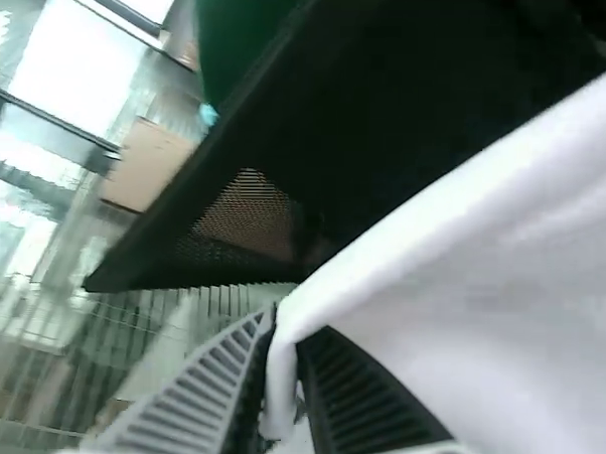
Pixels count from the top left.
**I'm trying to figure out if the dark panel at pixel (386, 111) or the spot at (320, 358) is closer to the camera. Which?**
The spot at (320, 358).

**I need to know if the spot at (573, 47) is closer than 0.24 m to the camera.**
Nope.

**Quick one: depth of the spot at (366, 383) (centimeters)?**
9.7 cm.

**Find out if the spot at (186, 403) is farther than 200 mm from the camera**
Nope.

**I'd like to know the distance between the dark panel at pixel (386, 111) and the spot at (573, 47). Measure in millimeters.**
170 mm.

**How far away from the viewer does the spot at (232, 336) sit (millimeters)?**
112 mm.

